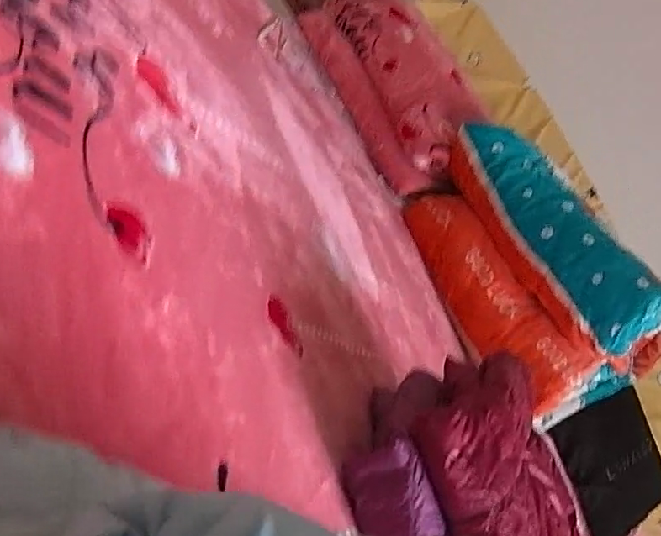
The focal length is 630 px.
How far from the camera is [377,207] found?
1253 mm

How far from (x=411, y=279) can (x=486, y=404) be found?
2.285 ft

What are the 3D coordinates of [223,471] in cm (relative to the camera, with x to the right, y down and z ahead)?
(-6.2, 11.8, 34.7)

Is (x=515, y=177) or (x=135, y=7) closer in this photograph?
(x=135, y=7)

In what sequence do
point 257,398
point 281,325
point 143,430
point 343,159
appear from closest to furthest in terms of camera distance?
point 143,430
point 257,398
point 281,325
point 343,159

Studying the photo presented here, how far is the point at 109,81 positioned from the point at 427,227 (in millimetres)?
1051

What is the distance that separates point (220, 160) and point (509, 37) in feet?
5.61

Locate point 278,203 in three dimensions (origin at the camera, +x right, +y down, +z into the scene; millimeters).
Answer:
(-55, -70, 677)

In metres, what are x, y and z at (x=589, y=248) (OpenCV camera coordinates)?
(0.543, -0.061, 1.241)

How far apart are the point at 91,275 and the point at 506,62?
1883 mm

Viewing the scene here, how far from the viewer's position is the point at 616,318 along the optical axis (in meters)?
1.17

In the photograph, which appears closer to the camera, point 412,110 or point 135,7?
point 135,7

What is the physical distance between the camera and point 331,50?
1594 mm

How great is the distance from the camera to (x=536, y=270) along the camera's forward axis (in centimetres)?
128.2

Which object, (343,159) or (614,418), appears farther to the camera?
(614,418)

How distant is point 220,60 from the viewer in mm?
772

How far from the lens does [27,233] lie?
0.29 meters

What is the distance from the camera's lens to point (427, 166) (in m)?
1.46

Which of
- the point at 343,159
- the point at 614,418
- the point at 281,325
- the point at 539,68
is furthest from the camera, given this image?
the point at 539,68

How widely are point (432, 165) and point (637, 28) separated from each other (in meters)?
1.07

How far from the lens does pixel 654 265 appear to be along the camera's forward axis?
1731 millimetres

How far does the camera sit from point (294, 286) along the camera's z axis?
1.958 ft

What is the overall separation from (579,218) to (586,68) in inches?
33.92
